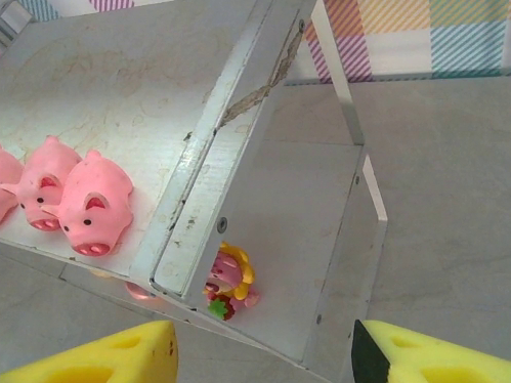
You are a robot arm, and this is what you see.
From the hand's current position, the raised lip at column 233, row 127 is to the left.
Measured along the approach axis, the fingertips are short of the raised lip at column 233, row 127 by 124 mm.
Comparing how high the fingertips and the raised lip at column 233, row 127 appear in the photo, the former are lower.
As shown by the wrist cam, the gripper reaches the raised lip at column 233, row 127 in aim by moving up.
